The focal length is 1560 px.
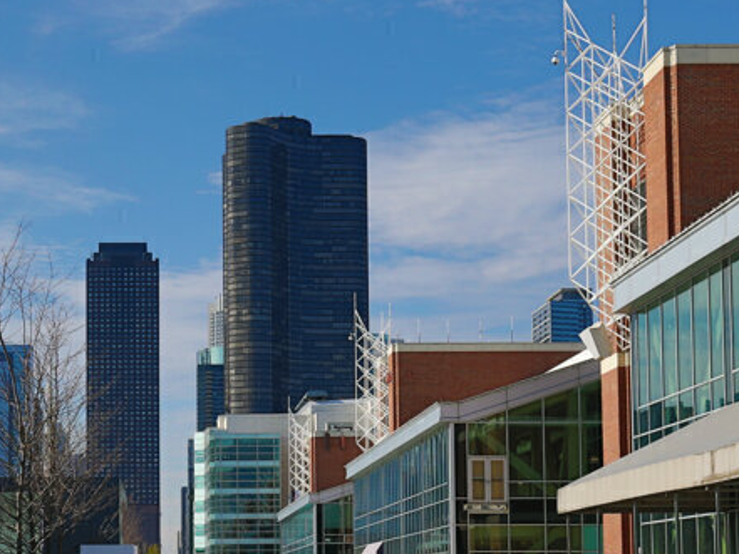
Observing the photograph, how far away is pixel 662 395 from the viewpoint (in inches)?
1478

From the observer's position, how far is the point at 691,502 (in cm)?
3473

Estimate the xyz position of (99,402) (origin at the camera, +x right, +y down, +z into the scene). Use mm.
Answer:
(-7608, 3539, 43413)

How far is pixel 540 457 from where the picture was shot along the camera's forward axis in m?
59.9

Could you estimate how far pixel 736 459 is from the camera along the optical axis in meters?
25.0

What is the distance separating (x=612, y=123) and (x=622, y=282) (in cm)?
1560

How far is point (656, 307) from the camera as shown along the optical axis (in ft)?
127

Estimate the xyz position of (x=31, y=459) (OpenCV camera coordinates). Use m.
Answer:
(-7.18, 3.87, 32.40)

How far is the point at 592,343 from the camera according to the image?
171 feet

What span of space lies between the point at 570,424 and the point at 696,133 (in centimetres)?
1721

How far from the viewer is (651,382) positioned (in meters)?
38.6

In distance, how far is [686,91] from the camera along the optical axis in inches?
1794

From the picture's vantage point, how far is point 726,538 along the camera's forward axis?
34676 mm

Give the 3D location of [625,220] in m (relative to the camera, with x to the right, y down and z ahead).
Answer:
(8.42, -1.82, 53.83)
